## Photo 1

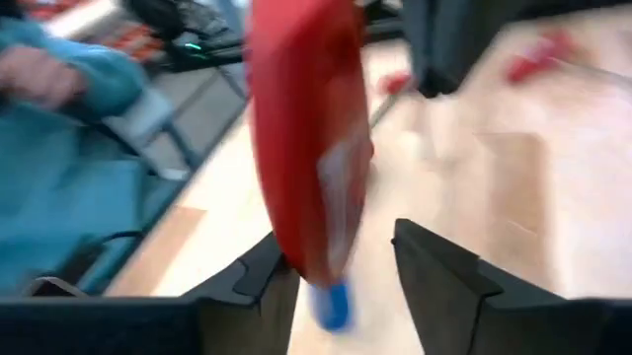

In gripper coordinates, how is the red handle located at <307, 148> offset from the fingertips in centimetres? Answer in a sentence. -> You'd move 1.3 cm left, 4.0 cm up and 3.7 cm back.
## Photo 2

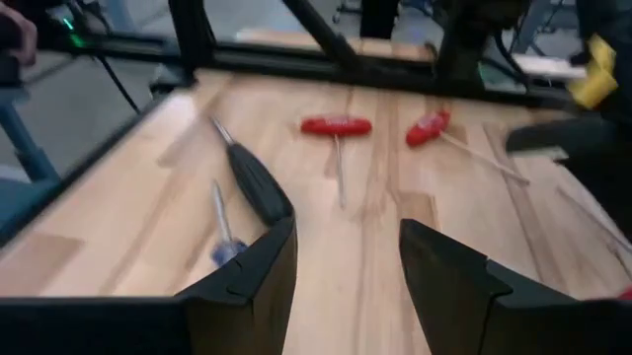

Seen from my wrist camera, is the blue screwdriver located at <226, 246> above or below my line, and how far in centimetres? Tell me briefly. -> A correction of 6.3 cm down.
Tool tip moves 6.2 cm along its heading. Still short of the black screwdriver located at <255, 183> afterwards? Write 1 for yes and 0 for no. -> 1
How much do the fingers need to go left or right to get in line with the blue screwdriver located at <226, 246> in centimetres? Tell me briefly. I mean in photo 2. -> Estimate: 7.5 cm left.
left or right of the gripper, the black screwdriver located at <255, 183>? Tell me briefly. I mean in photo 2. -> Should be left.
